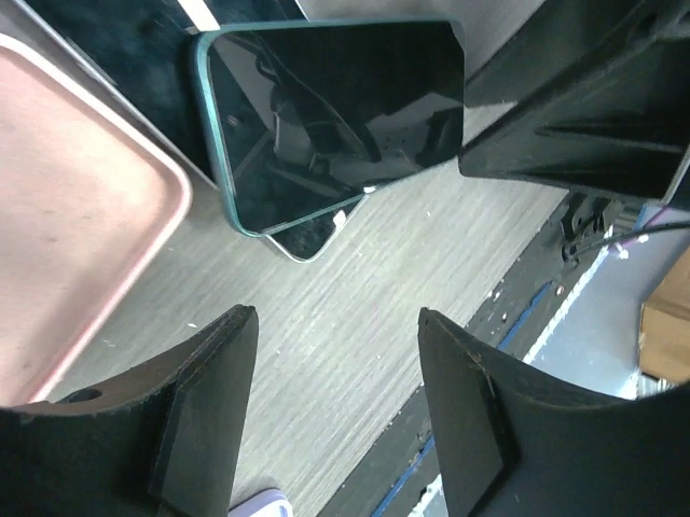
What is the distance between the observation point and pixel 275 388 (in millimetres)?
221

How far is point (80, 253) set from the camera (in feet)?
0.477

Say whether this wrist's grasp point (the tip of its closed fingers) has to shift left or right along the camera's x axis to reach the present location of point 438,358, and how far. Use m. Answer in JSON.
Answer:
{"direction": "right", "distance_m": 0.028}

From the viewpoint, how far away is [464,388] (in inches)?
3.56

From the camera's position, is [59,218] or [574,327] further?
[574,327]

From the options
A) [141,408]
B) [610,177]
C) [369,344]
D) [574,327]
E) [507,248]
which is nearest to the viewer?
[141,408]

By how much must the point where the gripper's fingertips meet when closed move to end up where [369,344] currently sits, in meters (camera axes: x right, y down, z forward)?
(0.017, 0.032, 0.105)

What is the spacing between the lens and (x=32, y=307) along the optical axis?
5.59 inches

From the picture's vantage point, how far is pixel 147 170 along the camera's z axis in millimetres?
150

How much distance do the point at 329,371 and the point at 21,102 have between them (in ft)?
0.599

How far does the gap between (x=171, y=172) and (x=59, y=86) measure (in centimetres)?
4.1

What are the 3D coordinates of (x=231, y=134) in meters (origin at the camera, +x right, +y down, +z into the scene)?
(-0.039, -0.043, 0.144)

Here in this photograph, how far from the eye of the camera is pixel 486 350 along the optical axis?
100 mm

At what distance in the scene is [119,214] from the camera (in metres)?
0.149

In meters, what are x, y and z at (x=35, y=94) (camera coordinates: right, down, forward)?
(-0.092, -0.050, 0.124)

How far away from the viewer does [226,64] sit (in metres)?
0.137

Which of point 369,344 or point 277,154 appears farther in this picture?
point 369,344

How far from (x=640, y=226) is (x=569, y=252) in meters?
0.147

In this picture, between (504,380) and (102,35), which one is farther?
(102,35)

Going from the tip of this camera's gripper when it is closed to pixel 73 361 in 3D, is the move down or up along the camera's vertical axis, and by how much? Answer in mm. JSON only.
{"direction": "down", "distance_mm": 19}

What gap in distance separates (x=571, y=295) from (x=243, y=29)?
39.2 centimetres

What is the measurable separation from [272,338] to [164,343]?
52mm

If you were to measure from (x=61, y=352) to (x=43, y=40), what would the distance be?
0.103 meters

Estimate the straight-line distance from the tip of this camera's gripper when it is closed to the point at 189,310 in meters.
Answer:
0.068

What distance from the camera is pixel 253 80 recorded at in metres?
0.144

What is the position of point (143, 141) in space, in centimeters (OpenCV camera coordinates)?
(-6.8, -4.0, 14.1)

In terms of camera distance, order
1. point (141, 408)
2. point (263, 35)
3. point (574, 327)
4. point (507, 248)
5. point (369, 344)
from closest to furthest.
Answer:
point (141, 408), point (263, 35), point (369, 344), point (507, 248), point (574, 327)
